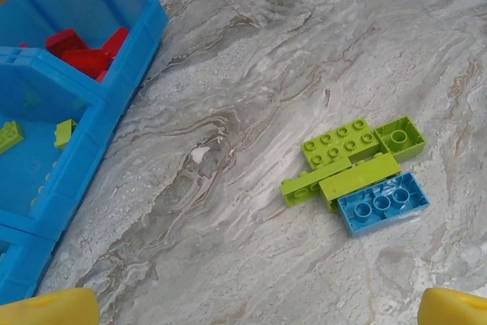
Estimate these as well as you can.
### If x-coordinates increased from the right edge toward the left edge, would the small square lime green brick located at 66,127 have a lower x-coordinate than the long lime green brick located at 375,170?
no

### If the gripper's shell got scuffed by the small square lime green brick located at 66,127, which side, right or left in the camera's view, would the scuff most likely be on?
left

